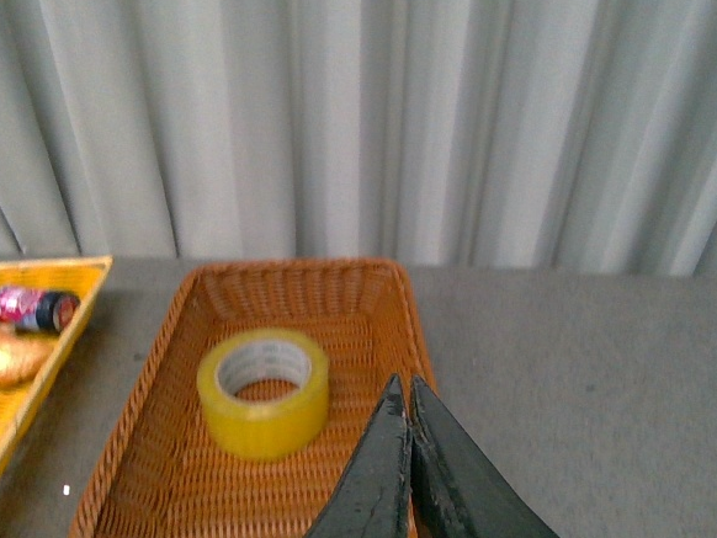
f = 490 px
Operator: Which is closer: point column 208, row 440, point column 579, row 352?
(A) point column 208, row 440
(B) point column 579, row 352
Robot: (A)
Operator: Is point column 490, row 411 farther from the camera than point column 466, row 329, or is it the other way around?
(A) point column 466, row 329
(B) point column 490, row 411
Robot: (A)
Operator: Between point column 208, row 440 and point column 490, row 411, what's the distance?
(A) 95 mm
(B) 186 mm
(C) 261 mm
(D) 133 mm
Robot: (C)
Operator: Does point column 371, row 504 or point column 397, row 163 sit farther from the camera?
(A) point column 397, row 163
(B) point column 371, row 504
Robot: (A)
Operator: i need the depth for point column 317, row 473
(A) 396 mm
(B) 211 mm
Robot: (A)
